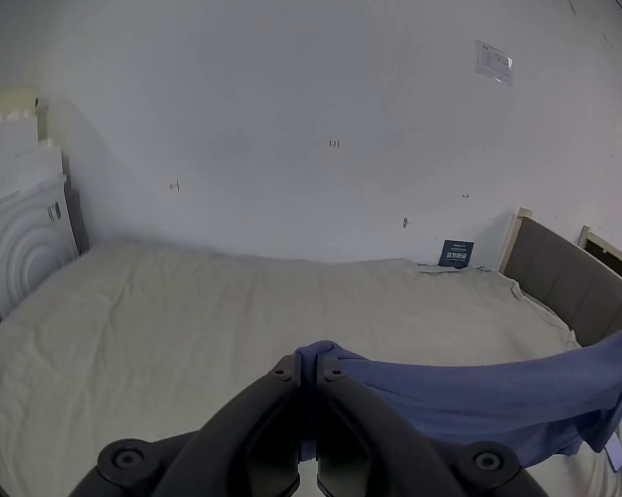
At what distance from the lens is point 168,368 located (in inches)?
18.54

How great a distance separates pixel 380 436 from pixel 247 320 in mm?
650

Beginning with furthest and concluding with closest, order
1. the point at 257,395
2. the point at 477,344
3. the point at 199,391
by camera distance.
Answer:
1. the point at 477,344
2. the point at 199,391
3. the point at 257,395

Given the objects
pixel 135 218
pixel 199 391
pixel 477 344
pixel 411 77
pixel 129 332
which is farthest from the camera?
pixel 135 218

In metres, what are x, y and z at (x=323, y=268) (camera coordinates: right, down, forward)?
(0.049, 0.078, 0.963)

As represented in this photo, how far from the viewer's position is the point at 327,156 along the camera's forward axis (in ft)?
2.969

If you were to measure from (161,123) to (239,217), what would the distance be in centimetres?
51.7

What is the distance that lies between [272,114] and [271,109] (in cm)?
1.9

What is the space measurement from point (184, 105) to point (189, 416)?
3.296 ft

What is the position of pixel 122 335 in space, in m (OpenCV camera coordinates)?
(-0.495, 0.229, 0.519)

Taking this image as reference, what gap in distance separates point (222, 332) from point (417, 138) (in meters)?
0.947

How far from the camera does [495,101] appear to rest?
2.548 ft

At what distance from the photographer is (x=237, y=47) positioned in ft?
2.344

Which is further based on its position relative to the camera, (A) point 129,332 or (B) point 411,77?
(B) point 411,77

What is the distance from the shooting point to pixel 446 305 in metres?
0.779

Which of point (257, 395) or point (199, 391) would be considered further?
point (199, 391)

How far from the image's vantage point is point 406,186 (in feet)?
3.125

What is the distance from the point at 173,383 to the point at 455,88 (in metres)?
1.311

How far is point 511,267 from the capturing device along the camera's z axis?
0.954 metres

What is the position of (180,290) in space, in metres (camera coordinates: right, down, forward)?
(-0.419, 0.136, 0.737)

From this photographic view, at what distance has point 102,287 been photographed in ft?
2.186

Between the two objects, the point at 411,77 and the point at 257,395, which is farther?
the point at 411,77

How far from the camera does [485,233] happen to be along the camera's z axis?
103.9 cm
